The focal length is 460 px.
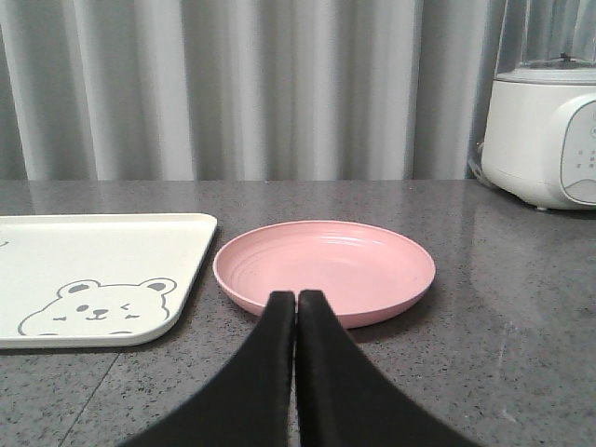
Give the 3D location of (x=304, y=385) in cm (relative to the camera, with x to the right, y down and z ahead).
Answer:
(0.1, 3.5, 9.2)

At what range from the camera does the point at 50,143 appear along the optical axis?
819 millimetres

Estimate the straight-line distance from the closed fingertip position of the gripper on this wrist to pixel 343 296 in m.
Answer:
0.288

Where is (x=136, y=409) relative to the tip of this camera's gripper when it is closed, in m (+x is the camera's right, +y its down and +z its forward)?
(-0.099, 0.092, 0.165)

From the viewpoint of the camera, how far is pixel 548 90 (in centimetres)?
56.5

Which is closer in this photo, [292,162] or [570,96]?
[570,96]

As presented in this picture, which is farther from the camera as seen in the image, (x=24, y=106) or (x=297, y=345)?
(x=24, y=106)

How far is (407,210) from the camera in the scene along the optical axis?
0.639 metres

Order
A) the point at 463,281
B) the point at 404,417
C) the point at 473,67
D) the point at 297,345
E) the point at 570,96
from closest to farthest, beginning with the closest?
the point at 404,417
the point at 297,345
the point at 463,281
the point at 570,96
the point at 473,67

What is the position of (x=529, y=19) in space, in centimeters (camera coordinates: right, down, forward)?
(33.4, -27.7, 67.3)

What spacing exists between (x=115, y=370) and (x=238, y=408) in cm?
29.0

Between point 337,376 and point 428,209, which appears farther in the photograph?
point 428,209

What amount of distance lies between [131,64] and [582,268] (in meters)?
0.713

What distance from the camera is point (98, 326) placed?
363mm

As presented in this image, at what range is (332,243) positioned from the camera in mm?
499

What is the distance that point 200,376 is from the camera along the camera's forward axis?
313 millimetres

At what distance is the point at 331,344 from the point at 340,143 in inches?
28.51

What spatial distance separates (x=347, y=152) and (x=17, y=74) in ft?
1.853

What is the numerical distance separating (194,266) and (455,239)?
0.982ft

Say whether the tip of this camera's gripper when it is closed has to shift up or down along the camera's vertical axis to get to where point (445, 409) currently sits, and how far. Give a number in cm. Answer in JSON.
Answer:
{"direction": "down", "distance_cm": 9.1}

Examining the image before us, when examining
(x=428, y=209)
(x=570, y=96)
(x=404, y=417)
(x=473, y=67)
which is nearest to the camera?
(x=404, y=417)

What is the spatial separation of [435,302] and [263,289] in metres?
0.151

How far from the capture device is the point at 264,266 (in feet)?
1.493

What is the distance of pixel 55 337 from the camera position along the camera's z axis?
0.336m

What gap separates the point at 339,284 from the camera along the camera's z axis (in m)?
0.423

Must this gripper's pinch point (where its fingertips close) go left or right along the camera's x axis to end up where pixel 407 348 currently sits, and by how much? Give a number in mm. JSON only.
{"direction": "right", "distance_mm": 80}

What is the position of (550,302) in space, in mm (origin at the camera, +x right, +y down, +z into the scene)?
(217, 79, 402)
